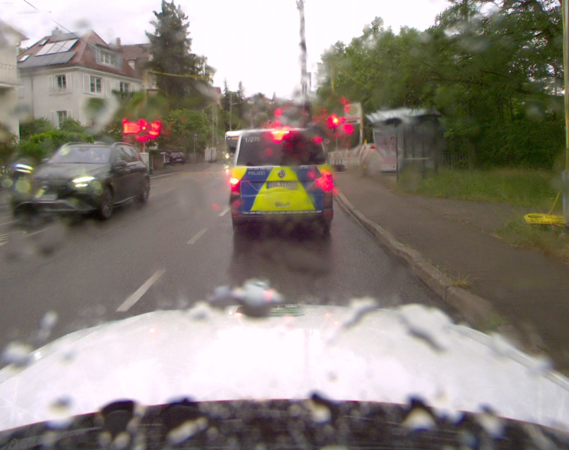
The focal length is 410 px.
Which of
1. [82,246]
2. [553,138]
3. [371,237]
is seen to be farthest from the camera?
[553,138]

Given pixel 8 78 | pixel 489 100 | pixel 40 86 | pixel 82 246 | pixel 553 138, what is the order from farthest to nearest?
pixel 40 86, pixel 8 78, pixel 489 100, pixel 553 138, pixel 82 246

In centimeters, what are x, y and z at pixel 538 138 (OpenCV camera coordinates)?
(1007, -346, 1657)

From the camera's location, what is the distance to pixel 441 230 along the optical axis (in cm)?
708

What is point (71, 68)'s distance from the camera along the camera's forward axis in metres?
31.5

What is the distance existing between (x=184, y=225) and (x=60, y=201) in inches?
113

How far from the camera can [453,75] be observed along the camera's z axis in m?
13.2

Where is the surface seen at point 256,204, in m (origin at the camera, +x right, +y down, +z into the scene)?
(-0.50, -0.37, 7.18)

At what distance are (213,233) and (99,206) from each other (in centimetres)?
336

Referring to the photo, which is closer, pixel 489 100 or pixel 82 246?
pixel 82 246

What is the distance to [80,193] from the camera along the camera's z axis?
887 cm

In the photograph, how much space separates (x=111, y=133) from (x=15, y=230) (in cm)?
2778

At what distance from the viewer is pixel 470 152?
19628 millimetres

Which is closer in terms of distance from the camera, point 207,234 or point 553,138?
point 207,234

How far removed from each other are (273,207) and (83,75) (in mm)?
32606

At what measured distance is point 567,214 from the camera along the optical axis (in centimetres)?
550

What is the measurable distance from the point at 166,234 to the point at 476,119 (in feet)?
52.8

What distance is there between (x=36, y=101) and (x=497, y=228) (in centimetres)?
3792

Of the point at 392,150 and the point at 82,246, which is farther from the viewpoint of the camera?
the point at 392,150

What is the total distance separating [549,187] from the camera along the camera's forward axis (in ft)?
39.4

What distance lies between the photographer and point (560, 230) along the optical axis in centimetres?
526

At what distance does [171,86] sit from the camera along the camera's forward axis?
48621 mm

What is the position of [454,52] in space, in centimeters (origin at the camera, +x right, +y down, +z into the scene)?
(519, -518, 1213)
